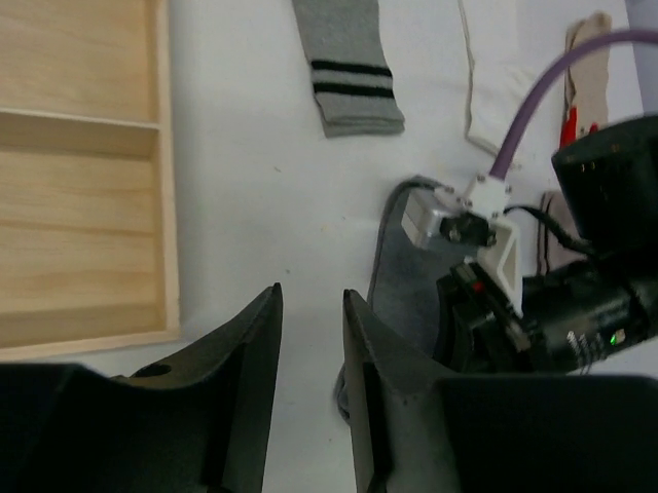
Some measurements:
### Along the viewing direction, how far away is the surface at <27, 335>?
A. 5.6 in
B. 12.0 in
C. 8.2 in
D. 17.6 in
C

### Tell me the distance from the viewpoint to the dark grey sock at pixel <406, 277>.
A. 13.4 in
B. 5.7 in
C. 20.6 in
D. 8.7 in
A

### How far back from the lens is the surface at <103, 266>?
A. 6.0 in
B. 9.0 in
B

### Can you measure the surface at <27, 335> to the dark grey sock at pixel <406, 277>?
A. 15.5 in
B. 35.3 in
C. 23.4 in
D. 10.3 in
D

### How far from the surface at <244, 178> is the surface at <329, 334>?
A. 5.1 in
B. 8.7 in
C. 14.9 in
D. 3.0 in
A

